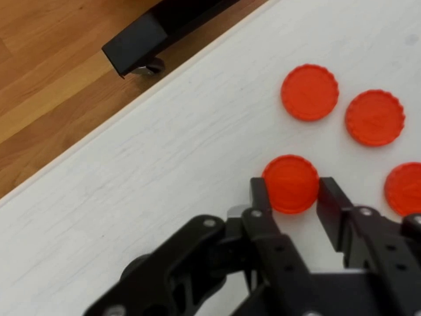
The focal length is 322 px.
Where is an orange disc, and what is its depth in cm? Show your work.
Position in the image: (291, 184)
Endpoints: (283, 155), (301, 212)
Apparent size = √((301 − 283)² + (212 − 155)²) = 60 px
Real size ≈ 3.2 cm
Depth = focal length × real size / apparent size = 322 × 3.2 / 60 = 17.2 cm
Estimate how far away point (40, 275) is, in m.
0.178
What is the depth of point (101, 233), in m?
0.179
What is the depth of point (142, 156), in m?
0.180
